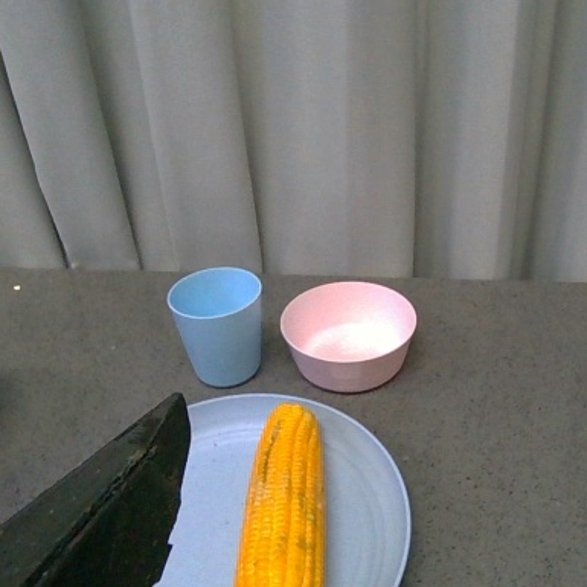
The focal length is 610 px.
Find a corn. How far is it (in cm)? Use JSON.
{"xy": [279, 578], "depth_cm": 32.2}
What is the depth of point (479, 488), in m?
0.435
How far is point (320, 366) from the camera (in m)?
0.506
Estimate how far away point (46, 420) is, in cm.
50.0
